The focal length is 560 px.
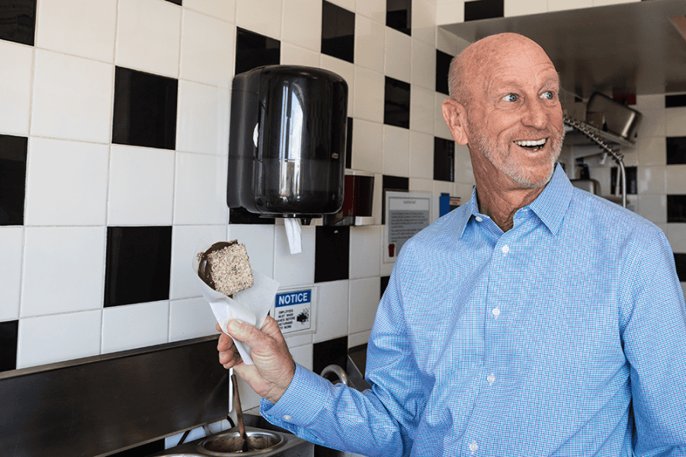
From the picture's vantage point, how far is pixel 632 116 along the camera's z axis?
129 inches

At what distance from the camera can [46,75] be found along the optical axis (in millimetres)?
1194

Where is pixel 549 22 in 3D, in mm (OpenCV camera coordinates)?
(830, -830, 2268)

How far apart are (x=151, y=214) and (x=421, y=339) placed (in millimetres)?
726

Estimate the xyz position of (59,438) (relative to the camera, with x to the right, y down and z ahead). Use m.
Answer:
(-0.60, 0.44, 1.18)

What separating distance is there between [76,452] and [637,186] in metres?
3.45

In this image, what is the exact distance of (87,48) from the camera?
1257mm

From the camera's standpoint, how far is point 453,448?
1.04 meters

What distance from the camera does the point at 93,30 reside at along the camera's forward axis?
4.16ft

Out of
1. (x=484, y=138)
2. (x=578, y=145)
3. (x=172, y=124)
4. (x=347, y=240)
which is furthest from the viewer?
(x=578, y=145)

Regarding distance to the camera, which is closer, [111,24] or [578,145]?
[111,24]

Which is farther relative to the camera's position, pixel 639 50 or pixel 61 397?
pixel 639 50

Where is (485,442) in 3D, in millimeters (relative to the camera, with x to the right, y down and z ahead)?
(256, 384, 1013)

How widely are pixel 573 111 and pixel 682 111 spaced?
79 centimetres

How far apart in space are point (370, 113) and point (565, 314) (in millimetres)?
1295

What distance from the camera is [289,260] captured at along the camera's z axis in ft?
5.86

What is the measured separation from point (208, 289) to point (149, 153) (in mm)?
592

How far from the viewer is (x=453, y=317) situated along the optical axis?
1.14 metres

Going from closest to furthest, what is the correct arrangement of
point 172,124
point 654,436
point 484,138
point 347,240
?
point 654,436
point 484,138
point 172,124
point 347,240

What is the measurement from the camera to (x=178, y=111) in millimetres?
1450

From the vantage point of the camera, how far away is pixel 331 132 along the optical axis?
1.51m

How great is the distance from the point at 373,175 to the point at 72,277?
3.45 feet

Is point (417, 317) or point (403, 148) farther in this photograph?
point (403, 148)
